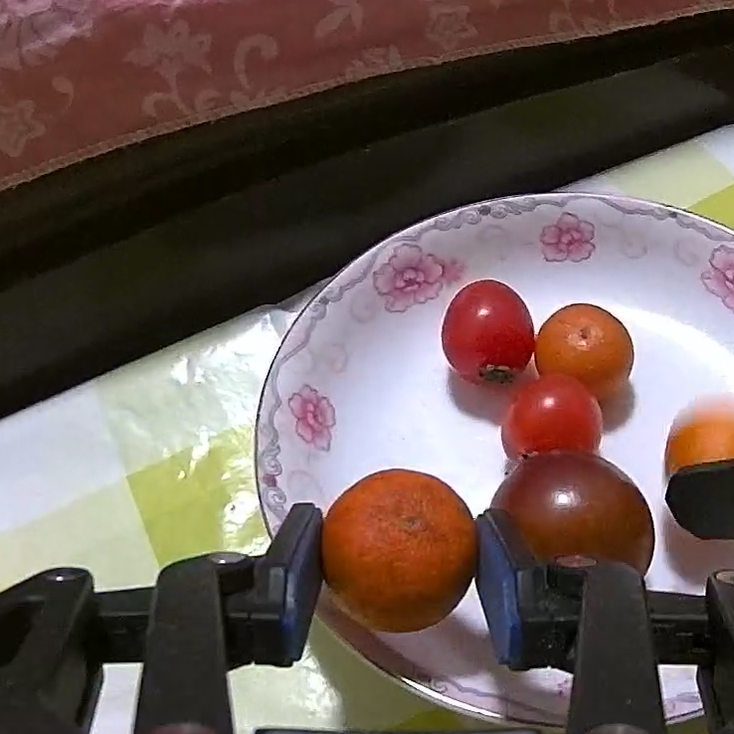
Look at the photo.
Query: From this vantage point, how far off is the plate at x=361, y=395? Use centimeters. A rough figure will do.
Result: 23
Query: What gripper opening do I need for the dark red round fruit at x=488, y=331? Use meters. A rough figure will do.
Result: 0.03
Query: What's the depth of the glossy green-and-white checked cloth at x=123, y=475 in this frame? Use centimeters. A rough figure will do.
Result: 23
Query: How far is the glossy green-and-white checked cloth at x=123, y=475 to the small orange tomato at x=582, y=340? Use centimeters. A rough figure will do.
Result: 15
